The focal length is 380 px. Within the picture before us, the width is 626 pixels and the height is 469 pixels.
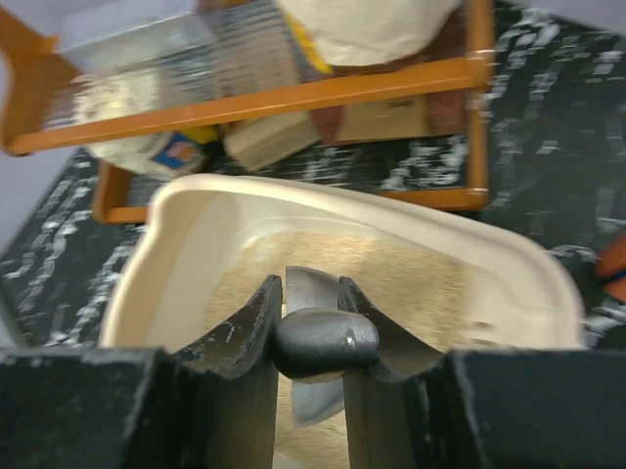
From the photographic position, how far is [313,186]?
0.976 ft

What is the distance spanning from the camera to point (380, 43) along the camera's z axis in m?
0.23

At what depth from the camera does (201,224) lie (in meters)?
0.40

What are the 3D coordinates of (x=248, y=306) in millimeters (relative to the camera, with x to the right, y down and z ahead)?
(-20, 20, 111)

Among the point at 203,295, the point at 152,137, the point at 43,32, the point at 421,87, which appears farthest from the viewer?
the point at 43,32

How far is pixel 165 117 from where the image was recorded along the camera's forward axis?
1.107ft

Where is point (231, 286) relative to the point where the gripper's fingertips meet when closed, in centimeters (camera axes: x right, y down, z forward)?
(-9.7, 3.6, 29.3)

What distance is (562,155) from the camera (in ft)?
1.18

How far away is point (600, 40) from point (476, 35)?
23.9 centimetres

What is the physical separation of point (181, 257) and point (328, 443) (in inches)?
9.16

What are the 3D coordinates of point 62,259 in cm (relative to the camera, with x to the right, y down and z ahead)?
(-38.8, 3.2, 57.8)

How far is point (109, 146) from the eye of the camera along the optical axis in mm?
396

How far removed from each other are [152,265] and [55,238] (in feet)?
1.22

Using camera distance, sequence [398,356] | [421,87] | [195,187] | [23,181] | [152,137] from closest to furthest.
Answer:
[398,356] → [421,87] → [195,187] → [152,137] → [23,181]

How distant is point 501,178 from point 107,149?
1.325 ft

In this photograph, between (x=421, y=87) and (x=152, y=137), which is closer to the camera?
(x=421, y=87)

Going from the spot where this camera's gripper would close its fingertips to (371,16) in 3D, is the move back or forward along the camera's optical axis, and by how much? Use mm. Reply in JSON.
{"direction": "forward", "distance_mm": 63}

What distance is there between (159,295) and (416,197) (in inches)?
10.76

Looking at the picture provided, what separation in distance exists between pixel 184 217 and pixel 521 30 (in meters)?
0.40

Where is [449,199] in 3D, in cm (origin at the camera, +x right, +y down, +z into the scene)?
(12.6, -3.7, 36.5)

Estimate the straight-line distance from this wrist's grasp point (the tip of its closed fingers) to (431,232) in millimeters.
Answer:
151

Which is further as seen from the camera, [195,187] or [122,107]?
[122,107]

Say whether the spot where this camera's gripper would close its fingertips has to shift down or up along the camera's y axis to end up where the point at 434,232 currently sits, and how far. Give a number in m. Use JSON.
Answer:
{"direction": "up", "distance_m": 0.024}

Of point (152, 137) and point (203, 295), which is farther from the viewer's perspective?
point (203, 295)

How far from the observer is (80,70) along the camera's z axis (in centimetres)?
41.2

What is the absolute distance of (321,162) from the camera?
0.45m

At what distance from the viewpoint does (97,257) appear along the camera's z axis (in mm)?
551
